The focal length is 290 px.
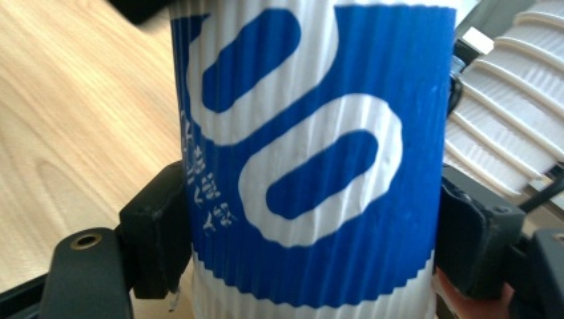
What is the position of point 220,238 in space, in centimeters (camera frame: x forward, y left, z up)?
(5.8, 1.2, -1.6)

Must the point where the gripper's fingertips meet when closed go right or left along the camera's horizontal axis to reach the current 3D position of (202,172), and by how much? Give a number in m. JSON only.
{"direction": "left", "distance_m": 0.024}

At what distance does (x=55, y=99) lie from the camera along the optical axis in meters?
0.16

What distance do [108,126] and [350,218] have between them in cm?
16.6

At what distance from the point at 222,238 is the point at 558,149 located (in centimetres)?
19.0

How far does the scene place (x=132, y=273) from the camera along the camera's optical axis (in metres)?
0.06

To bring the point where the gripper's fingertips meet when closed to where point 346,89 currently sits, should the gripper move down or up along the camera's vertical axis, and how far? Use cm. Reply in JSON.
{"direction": "up", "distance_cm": 1.8}

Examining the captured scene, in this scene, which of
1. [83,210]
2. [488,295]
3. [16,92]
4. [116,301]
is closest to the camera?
[116,301]

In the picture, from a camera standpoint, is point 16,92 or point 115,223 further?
point 16,92

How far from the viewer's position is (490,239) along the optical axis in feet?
0.21

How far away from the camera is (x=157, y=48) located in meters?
0.28

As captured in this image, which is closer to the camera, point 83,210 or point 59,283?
point 59,283

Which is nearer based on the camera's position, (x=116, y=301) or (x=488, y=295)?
(x=116, y=301)

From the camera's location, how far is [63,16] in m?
0.23

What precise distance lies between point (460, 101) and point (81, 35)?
0.28 metres

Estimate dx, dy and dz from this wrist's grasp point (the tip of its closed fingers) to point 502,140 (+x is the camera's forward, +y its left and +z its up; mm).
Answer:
(48, -115, 17)

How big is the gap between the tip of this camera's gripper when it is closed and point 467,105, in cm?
12.4

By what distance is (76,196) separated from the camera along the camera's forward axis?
0.419 ft

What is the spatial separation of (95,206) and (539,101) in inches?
8.85

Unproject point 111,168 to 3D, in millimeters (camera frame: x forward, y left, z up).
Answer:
(148, 88, -5)

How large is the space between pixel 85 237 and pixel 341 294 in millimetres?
55

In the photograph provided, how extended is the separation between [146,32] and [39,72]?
14.8cm

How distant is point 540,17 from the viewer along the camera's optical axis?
156mm

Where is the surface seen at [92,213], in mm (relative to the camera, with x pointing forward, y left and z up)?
(126, 83, -24)

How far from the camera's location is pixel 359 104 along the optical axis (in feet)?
0.15

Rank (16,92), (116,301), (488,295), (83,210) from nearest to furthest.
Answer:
1. (116,301)
2. (488,295)
3. (83,210)
4. (16,92)

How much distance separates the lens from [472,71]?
0.18m
